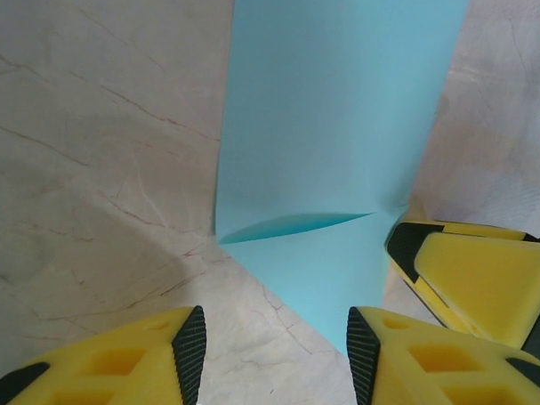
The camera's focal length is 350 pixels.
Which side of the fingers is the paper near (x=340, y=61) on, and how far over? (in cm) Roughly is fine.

Something like 2 cm right.

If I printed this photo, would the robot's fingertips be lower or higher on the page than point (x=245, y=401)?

The robot's fingertips are higher in the photo.

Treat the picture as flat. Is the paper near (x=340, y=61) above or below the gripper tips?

In the picture, the paper near (x=340, y=61) is above the gripper tips.

